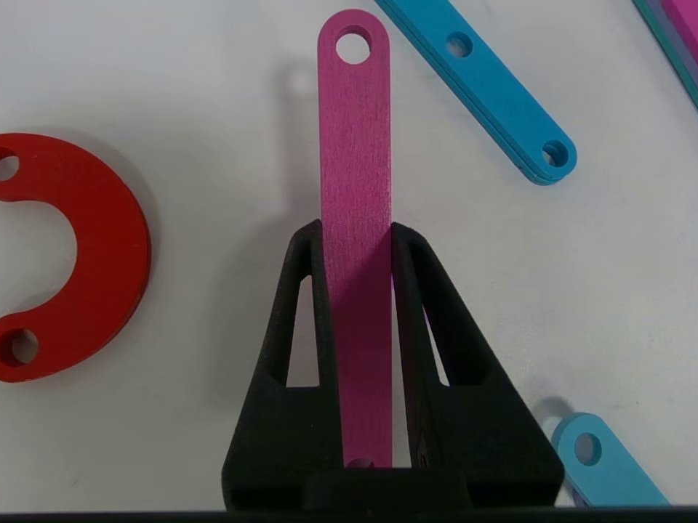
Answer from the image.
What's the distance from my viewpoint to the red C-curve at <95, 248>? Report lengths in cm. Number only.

12.9

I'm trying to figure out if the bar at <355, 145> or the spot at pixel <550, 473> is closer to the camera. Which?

spot at pixel <550, 473>

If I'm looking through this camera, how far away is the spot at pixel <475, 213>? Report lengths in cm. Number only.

16.3

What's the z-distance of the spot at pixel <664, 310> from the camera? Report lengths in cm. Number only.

17.3

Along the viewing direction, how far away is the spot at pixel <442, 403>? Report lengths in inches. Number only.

3.0

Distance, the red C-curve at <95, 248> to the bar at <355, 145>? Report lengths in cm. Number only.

7.9

